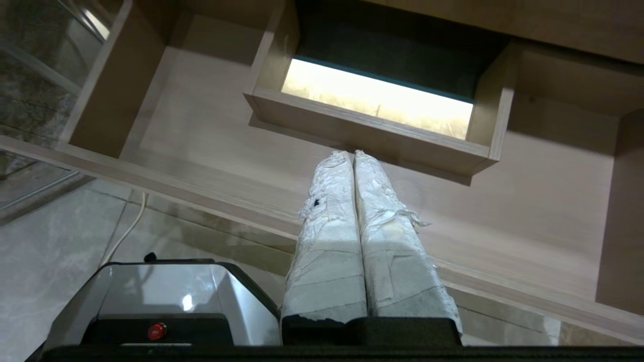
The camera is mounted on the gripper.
Q: How far away from the viewer does the spot at pixel (x=76, y=109) sit?
A: 0.537 m
Q: distance from camera to the spot at pixel (x=350, y=72)?
A: 0.673 m
Q: Given the spot at pixel (x=459, y=49) and the spot at pixel (x=316, y=120), return the one farther from the camera.
A: The spot at pixel (x=459, y=49)
Q: How far from the camera would you say the spot at pixel (x=105, y=167) is?
A: 0.467 m
Q: What's the depth to the spot at pixel (x=611, y=68)?
A: 0.499 m
Q: How far away from the viewer does the spot at pixel (x=169, y=318) sit?
A: 0.573 m
